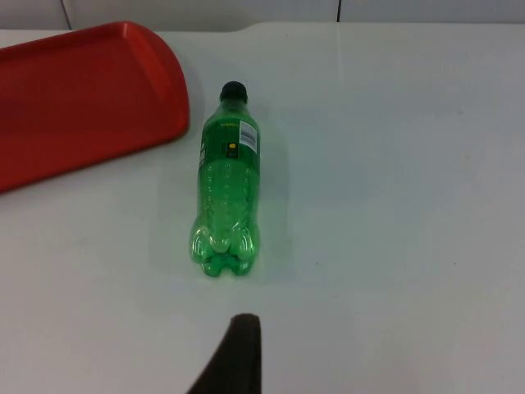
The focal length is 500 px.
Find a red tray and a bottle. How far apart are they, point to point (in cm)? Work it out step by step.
Red tray: at (93, 94), depth ≈ 62.2 cm
Bottle: at (225, 231), depth ≈ 42.6 cm
Difference across the image ≈ 23.9 cm
Depth difference = 62.2 - 42.6 = 19.6 cm
Total distance = √(difference across the image² + depth difference²) = √(23.9² + 19.6²) = 30.9 cm
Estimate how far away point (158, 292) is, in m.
0.448
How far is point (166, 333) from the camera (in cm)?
42.3
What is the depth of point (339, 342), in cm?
41.6
